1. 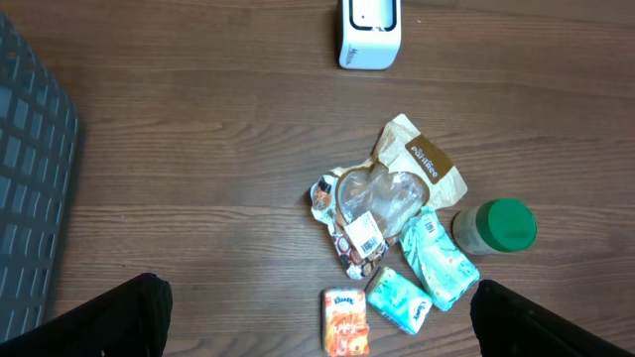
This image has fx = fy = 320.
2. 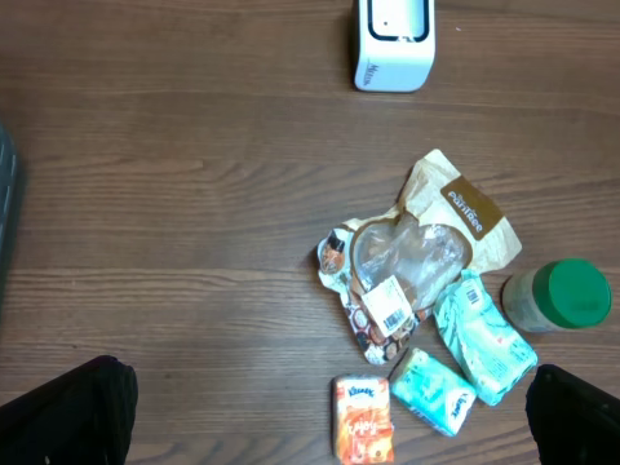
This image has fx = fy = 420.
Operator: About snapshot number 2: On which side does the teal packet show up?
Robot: Right.
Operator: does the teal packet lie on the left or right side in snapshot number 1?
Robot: Right.
